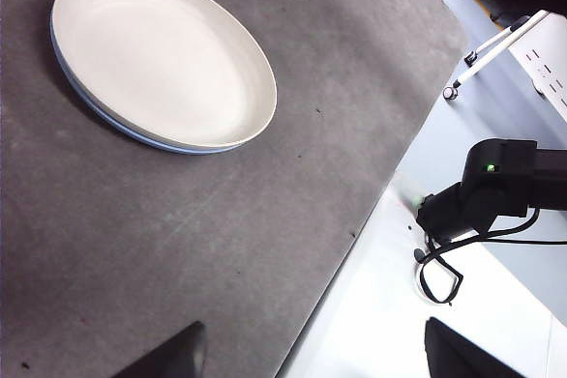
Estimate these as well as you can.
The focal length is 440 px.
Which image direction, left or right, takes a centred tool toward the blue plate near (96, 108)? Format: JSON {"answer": "left"}
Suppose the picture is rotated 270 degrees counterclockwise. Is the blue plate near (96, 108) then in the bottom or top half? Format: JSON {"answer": "top"}
